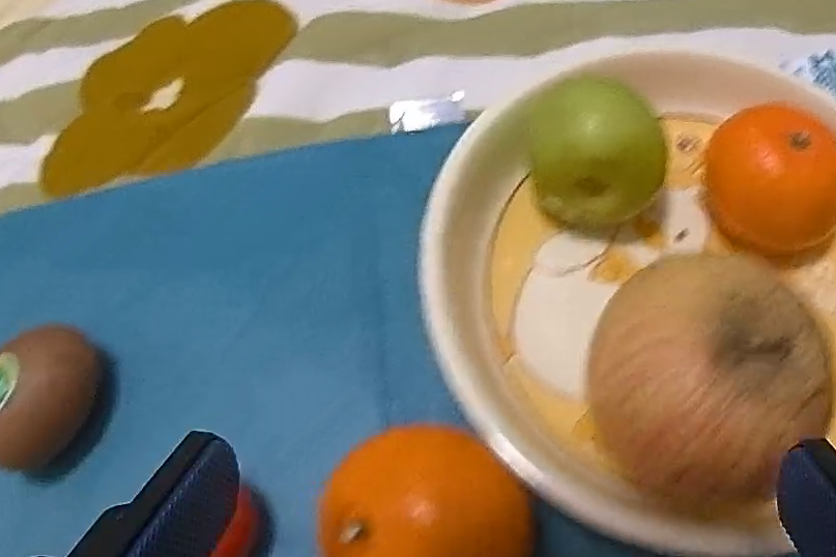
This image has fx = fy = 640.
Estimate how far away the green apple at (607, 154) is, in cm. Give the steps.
True span ≈ 4.9 cm
Endpoints: (527, 165), (667, 146)
Span in pixels = √((667 - 527)² + (165 - 146)²) = 141 px
Distance = focal length × true span / span in pixels = 640 × 4.9 / 141 = 22.2 cm
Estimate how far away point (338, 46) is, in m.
0.567
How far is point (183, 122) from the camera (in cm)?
52.6
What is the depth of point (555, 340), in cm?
21.8
